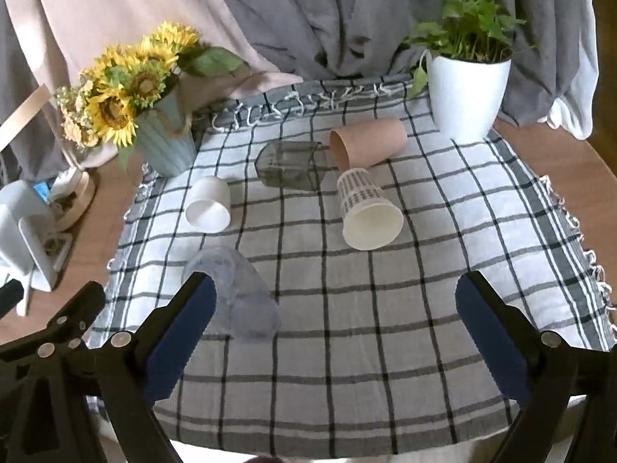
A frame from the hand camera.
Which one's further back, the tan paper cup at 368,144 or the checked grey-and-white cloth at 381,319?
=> the tan paper cup
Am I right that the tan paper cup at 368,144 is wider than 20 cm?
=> no
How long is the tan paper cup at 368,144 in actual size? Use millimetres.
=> 123 mm
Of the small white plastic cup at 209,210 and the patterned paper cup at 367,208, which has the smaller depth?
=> the patterned paper cup
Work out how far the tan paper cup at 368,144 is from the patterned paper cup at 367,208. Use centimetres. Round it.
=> 13 cm
